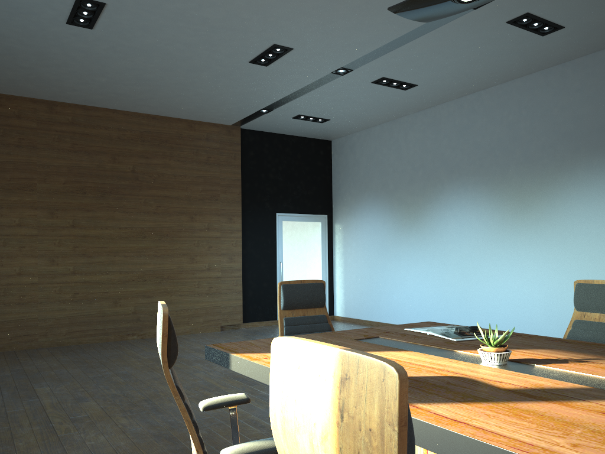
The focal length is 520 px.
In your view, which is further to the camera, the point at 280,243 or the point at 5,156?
the point at 280,243

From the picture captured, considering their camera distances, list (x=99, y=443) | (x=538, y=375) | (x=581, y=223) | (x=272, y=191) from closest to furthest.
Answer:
(x=538, y=375), (x=99, y=443), (x=581, y=223), (x=272, y=191)

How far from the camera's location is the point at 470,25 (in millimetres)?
5507

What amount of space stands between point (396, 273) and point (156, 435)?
240 inches

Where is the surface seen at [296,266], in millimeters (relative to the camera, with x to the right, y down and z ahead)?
(-111, 299, 10362)

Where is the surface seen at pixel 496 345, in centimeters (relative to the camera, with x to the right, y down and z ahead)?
(88, 43, 237)

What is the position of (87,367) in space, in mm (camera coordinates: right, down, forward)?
(-2583, 1400, 6277)

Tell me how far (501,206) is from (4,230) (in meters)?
7.12

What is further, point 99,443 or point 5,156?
point 5,156

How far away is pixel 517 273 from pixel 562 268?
0.65 m

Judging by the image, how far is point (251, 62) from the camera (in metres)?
6.47

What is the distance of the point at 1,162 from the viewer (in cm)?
754

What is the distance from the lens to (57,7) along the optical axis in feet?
16.5

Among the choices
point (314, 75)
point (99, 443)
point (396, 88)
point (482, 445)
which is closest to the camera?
point (482, 445)

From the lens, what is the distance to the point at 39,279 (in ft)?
25.5

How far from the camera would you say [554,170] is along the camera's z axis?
22.1 feet

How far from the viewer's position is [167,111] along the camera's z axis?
8570 mm

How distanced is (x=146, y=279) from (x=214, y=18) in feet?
15.4

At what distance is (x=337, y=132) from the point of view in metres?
10.2

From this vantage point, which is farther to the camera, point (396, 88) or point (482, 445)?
point (396, 88)

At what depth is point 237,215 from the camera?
955cm

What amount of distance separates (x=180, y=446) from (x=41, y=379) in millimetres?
2879

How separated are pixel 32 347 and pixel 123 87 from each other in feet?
13.1
